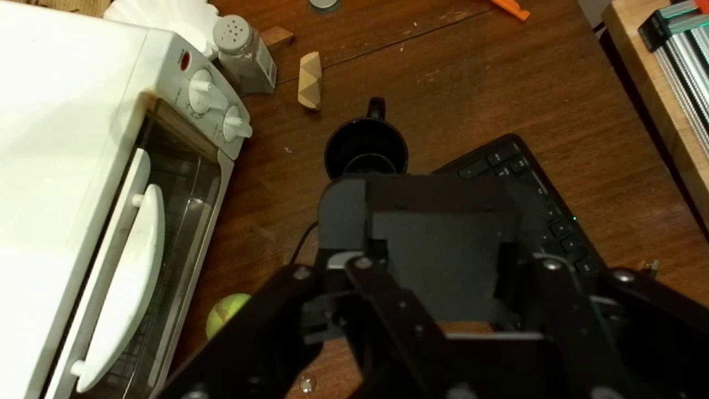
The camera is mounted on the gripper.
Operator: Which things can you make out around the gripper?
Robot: Toaster oven, shaker, mug, keyboard, small block, green round object
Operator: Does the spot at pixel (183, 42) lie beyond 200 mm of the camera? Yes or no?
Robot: yes
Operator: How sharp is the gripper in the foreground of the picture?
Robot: Rather blurry and dark
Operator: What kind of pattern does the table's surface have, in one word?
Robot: Woodgrain
